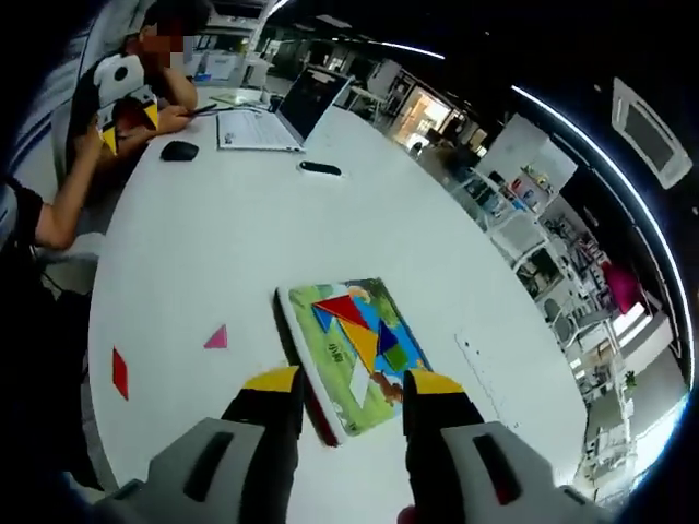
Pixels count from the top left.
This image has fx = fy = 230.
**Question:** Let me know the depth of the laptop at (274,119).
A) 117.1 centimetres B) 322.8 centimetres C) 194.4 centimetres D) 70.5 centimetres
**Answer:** D

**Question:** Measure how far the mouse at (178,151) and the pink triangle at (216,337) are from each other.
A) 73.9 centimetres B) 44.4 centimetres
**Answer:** B

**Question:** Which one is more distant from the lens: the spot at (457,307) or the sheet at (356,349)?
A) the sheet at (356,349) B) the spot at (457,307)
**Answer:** B

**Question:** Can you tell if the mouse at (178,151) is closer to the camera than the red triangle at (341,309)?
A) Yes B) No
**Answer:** B

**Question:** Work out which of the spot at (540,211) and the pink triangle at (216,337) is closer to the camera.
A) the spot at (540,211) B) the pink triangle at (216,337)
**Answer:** B

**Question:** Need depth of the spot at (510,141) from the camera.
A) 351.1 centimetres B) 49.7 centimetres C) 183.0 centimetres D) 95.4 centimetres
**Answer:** A

